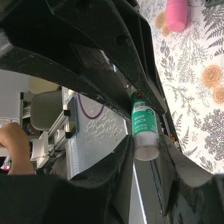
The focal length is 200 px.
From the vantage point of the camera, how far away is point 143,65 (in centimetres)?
14.9

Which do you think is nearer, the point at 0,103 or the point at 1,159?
the point at 1,159

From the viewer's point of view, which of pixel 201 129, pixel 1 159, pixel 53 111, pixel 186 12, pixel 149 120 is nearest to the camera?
pixel 149 120

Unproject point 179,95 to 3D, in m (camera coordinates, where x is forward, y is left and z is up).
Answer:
(0.397, -0.138, 0.033)

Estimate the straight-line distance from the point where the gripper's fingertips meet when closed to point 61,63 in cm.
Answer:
7.6

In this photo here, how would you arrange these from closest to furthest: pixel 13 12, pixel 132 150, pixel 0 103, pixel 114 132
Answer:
pixel 13 12 < pixel 132 150 < pixel 114 132 < pixel 0 103

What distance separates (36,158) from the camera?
1.15m

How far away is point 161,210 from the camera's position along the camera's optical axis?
402 millimetres

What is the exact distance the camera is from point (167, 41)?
1.461 feet

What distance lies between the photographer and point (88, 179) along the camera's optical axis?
0.07 m

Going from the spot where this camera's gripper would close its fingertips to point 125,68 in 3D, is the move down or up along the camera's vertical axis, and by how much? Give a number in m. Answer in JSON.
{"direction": "up", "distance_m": 0.049}

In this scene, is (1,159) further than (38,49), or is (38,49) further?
(1,159)

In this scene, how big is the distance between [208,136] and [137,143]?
9.63 inches

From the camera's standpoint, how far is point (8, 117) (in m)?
2.35

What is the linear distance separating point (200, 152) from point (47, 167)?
38.48 inches

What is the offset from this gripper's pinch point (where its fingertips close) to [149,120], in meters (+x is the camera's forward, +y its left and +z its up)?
(0.003, -0.003, 0.014)

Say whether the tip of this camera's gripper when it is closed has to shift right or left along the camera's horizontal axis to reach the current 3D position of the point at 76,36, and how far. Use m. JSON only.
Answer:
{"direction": "left", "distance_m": 0.049}

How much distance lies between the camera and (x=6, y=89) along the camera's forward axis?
241.2 centimetres

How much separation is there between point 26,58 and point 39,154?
109.9cm

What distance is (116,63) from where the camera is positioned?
0.430ft

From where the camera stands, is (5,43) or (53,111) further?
(53,111)

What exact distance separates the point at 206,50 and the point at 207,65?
29 mm

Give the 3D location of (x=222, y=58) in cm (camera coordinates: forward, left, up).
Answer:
(32.0, -18.9, 9.3)

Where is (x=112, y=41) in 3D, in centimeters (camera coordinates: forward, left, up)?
(11.7, -0.1, 4.0)

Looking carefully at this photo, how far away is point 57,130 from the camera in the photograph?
1.00m

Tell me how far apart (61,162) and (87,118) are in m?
0.33

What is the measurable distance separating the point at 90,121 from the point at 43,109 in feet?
3.53
